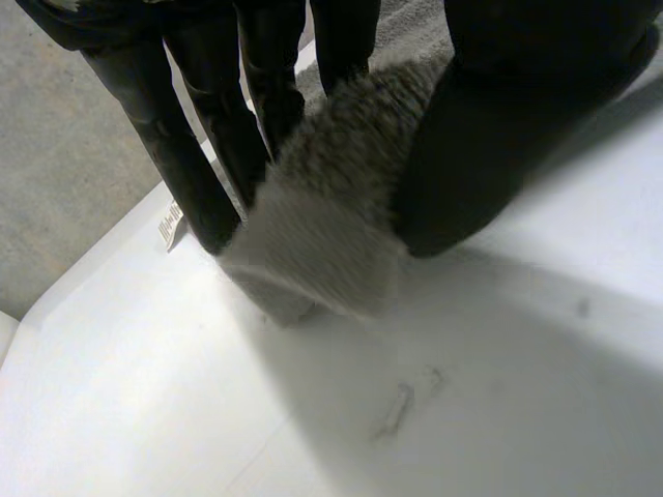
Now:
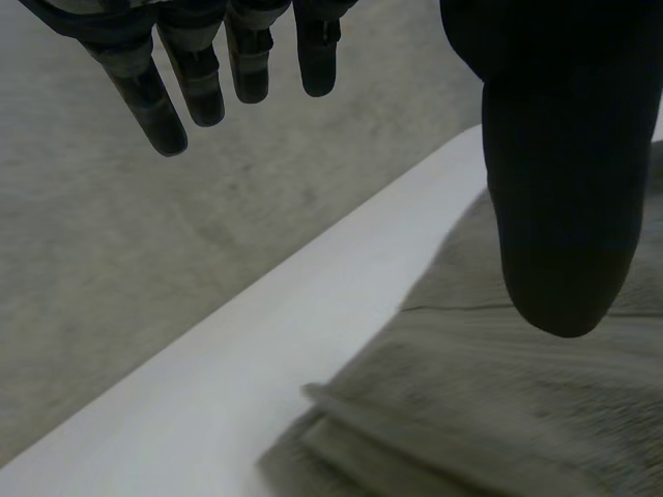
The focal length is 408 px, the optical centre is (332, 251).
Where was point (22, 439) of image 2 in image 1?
[87, 243]
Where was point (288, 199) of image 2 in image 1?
out of view
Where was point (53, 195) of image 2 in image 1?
out of view
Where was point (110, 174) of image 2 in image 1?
out of view
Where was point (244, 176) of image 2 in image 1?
out of view
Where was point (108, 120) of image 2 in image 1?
out of view
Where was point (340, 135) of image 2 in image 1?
out of view
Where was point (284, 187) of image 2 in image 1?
out of view
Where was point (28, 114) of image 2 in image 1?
out of view
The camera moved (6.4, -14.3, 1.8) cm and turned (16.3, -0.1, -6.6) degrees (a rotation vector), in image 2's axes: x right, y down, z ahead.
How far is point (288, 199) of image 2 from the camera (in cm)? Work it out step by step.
Same point in image 1: out of view, so can't triangulate
Depth by eye ≈ 69.1 cm
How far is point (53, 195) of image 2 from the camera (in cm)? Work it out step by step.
Same point in image 1: out of view, so can't triangulate
Depth by eye ≈ 53.8 cm
